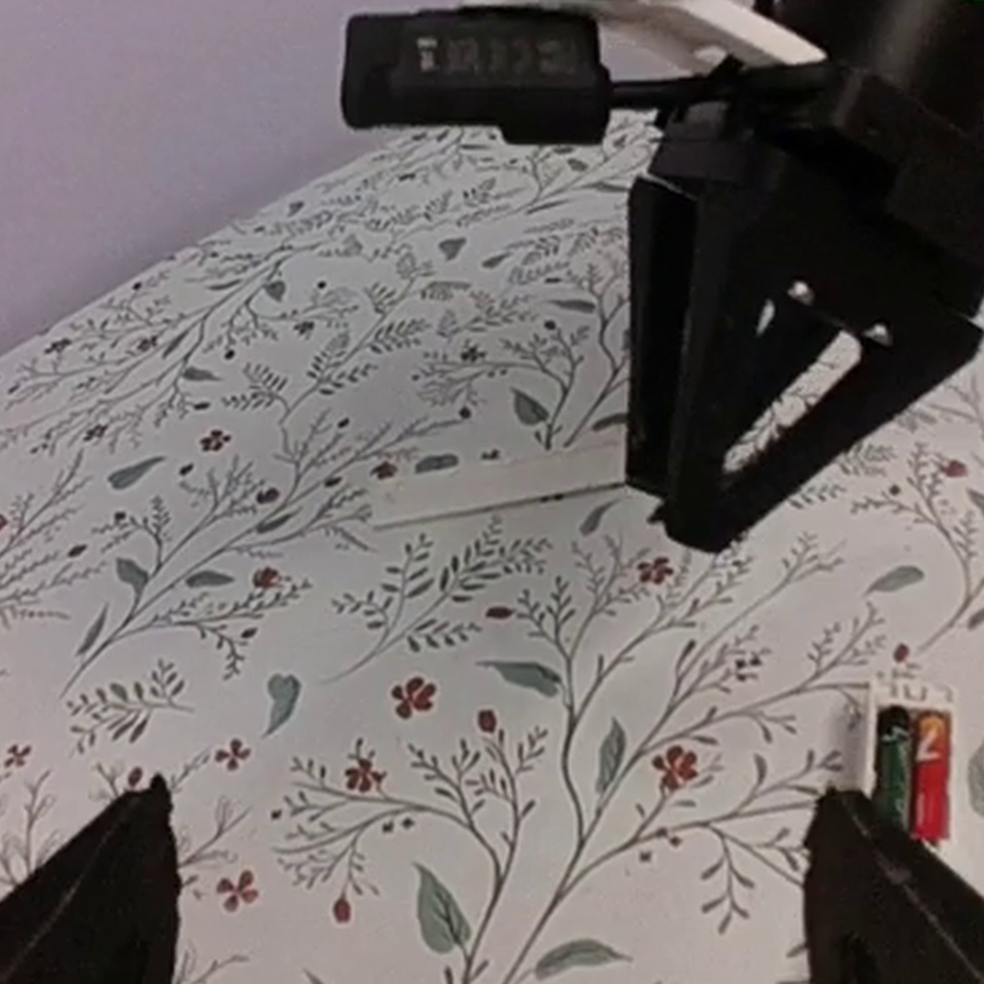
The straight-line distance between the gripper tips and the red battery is 0.21 metres.
